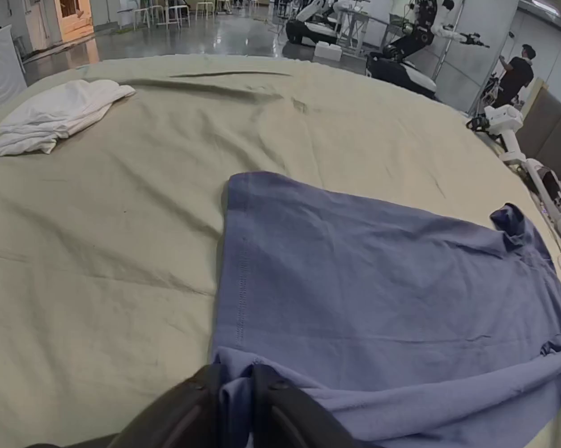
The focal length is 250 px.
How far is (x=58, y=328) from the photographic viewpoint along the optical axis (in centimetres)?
13.1

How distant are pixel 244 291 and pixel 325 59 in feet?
10.86

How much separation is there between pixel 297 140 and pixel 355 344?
0.26 meters

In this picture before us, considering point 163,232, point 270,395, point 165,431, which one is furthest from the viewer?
point 163,232

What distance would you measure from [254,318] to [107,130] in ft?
1.12

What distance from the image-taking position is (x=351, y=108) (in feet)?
1.54

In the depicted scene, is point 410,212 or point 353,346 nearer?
point 353,346

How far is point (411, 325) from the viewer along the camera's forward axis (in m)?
0.19

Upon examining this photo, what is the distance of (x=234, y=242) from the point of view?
0.21 m

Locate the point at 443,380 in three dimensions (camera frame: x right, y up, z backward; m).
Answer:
(0.146, -0.124, -0.162)

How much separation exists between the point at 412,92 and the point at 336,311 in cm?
88.6

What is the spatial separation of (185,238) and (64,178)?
19.3 cm

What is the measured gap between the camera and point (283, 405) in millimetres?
68

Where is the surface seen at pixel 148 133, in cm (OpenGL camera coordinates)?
(-17.4, 13.0, -30.4)

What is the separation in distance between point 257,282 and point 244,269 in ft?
0.05

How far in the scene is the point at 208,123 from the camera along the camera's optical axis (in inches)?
13.12

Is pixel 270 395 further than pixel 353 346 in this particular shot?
No

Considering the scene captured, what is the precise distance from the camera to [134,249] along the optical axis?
0.625 ft

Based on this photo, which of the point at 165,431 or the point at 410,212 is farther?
the point at 410,212

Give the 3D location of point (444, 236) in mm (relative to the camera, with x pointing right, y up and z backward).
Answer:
(202, -8, -274)

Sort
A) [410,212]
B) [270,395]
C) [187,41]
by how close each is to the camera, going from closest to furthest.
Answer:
[270,395] < [410,212] < [187,41]

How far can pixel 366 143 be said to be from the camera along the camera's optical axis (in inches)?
14.88

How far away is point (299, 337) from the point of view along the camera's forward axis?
16.9 cm
